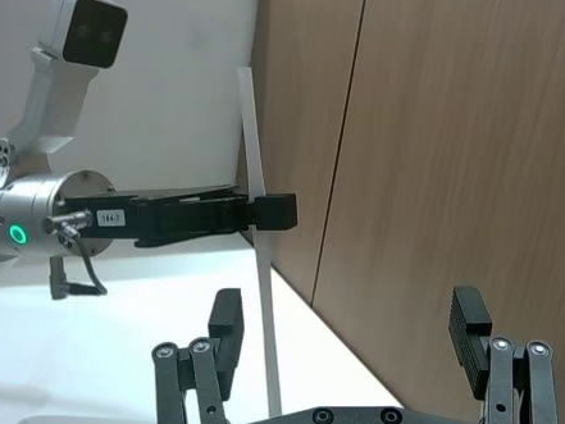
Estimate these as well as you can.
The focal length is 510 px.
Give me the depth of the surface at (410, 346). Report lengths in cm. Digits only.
54.6
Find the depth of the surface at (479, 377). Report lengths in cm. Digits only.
14.8
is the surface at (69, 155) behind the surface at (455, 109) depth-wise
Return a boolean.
true
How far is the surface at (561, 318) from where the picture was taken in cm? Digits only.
38.0
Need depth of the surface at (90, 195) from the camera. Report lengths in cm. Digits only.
33.2
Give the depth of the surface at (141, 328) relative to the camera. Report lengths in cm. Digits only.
63.4
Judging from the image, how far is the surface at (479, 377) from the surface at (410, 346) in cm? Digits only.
41.7
